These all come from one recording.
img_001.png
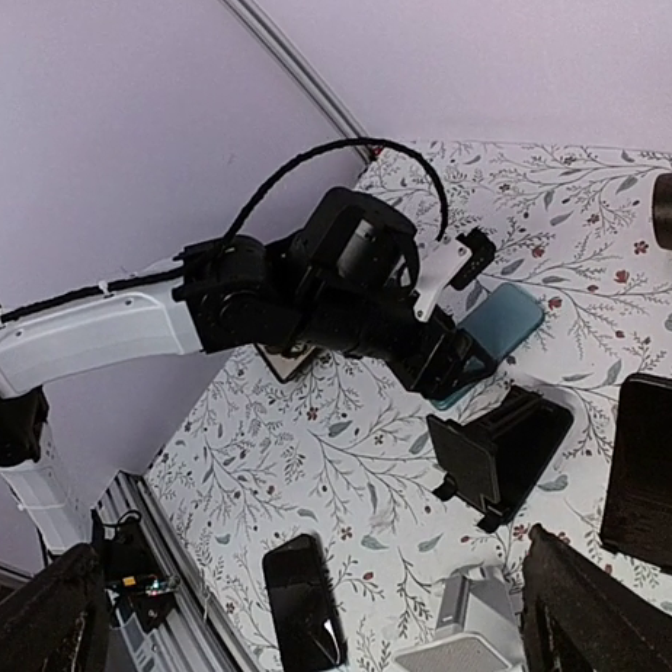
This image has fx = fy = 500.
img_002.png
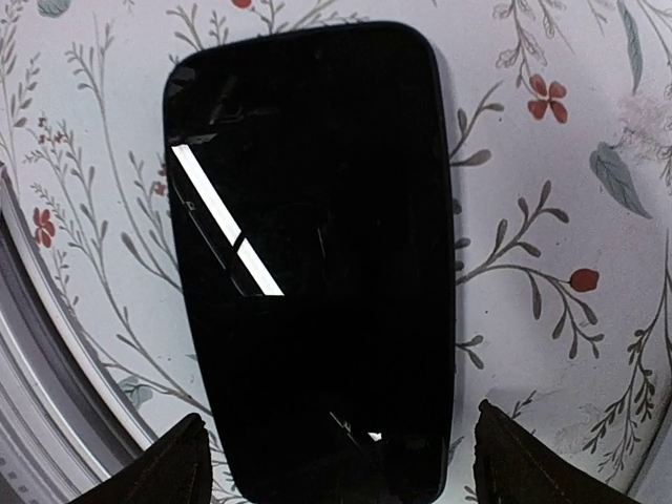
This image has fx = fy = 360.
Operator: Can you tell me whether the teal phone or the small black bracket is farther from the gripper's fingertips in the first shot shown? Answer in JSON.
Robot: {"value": "teal phone"}
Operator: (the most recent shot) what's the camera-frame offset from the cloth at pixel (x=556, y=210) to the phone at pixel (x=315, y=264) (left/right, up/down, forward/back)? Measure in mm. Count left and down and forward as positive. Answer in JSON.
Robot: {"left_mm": 67, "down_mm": 15, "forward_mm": 1}
